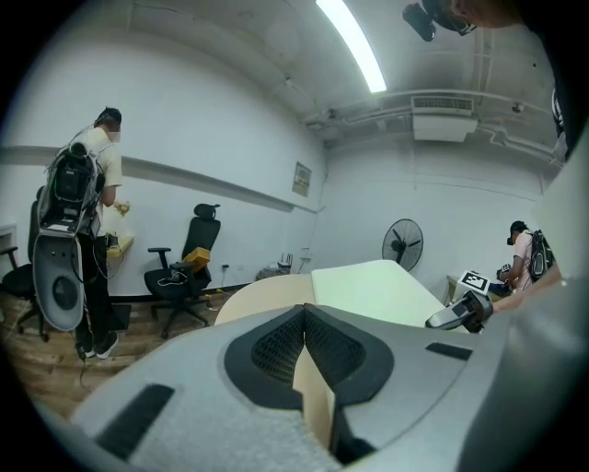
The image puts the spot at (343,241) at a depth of 2.47 m.
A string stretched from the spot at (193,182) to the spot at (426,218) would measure 3.13 m.
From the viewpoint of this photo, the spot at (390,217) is 2.00 m away.
